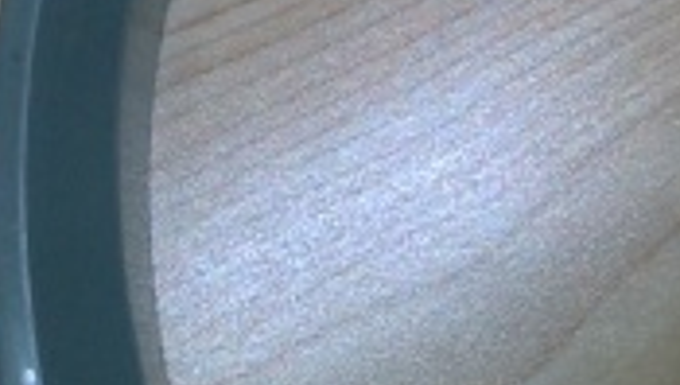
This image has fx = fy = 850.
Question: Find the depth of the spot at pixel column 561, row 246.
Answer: 10.1 centimeters

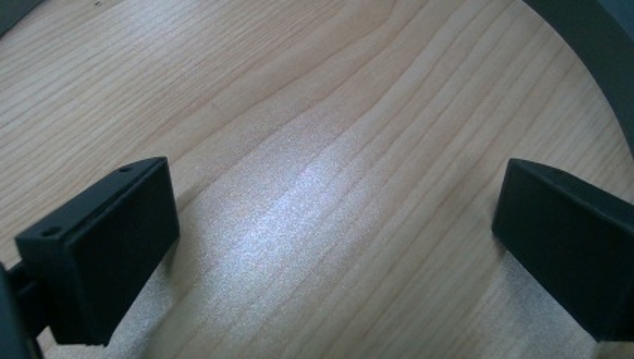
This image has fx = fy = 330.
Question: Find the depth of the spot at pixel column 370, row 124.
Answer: 11.2 centimeters

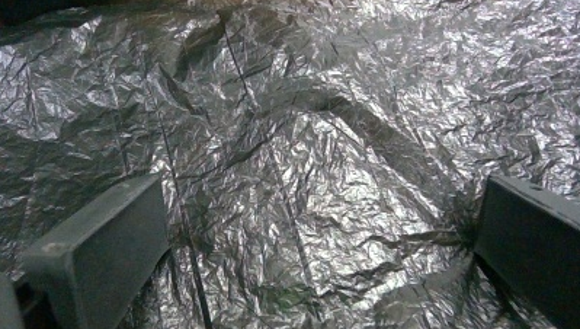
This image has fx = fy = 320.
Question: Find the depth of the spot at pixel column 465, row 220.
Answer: 10.1 centimeters

